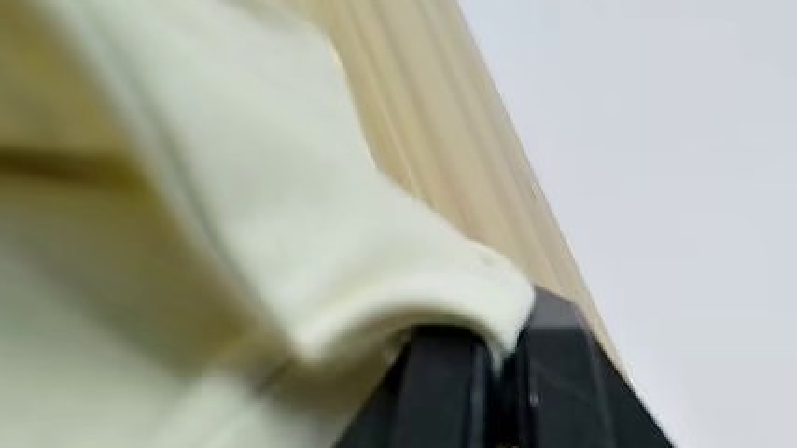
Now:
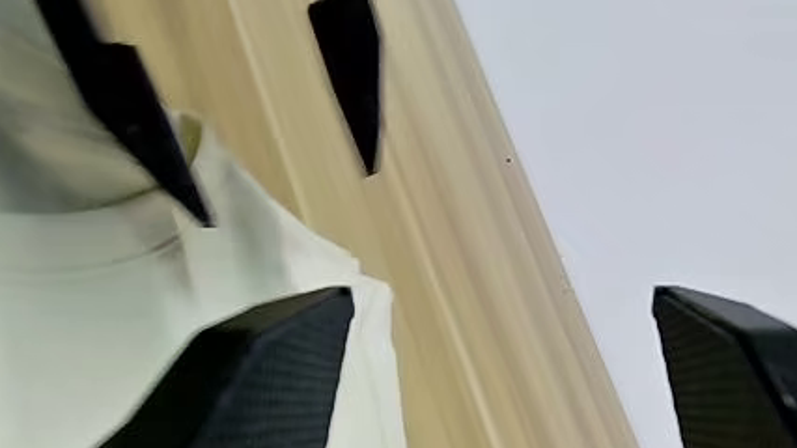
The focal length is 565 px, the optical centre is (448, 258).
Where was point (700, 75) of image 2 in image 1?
[743, 98]
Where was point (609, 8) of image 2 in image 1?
[647, 35]
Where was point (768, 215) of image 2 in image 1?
out of view
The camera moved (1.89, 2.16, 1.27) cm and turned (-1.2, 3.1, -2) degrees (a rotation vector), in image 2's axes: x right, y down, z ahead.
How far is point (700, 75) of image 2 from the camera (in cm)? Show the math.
In image 1: (743, 98)
Lens distortion: small
Without the rotation = (743, 98) rotated by (1.2, -3.1, 2) degrees = (712, 99)
Disparity in y = 99 − 75 = 24 px
Pixels from centre = 99 − 258 = -159 px
Depth = (focal length × move down − pixels from centre × move ahead) / disparity = (565 × 2.16 − (-159) × 1.27) / 24 = (1220.4 − (-201.93)) / 24 = 1422.33 / 24 = 59.3 cm
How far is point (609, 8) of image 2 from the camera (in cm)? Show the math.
In image 1: (647, 35)
Lens distortion: small
Without the rotation = (647, 35) rotated by (1.2, -3.1, 2) degrees = (622, 32)
Disparity in y = 32 − 8 = 24 px
Pixels from centre = 32 − 258 = -226 px
Depth = (focal length × move down − pixels from centre × move ahead) / disparity = (565 × 2.16 − (-226) × 1.27) / 24 = (1220.4 − (-287.02)) / 24 = 1507.42 / 24 = 62.8 cm
